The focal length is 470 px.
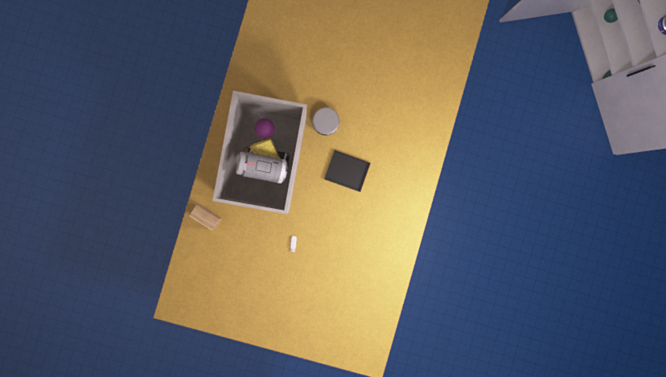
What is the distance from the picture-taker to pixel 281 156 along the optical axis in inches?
53.26

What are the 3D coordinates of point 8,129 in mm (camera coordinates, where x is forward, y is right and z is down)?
(2264, -1581, -290)

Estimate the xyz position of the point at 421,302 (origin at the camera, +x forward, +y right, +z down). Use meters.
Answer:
(2.378, 0.453, 0.583)

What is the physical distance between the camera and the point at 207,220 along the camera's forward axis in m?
1.399

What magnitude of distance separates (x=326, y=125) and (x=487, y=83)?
132.2cm

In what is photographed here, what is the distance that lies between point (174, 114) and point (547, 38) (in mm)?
1961

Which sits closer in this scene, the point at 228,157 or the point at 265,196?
the point at 228,157

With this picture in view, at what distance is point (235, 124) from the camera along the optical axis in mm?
1327

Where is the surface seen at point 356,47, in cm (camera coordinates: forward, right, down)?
(149.2, 7.6, -45.0)

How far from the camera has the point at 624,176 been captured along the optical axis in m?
2.460

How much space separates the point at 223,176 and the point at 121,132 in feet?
4.200

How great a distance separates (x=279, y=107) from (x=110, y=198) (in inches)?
54.28

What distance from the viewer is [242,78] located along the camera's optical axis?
1.467 meters

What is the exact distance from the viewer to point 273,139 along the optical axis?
1.467 m

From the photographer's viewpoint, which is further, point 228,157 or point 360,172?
point 360,172

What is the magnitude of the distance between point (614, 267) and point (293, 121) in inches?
77.81

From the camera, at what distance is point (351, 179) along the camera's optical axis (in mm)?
1480

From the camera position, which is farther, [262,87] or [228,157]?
[262,87]

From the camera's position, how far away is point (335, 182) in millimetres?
1469

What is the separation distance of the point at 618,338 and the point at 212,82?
2479mm

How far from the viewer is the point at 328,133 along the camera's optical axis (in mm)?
1449
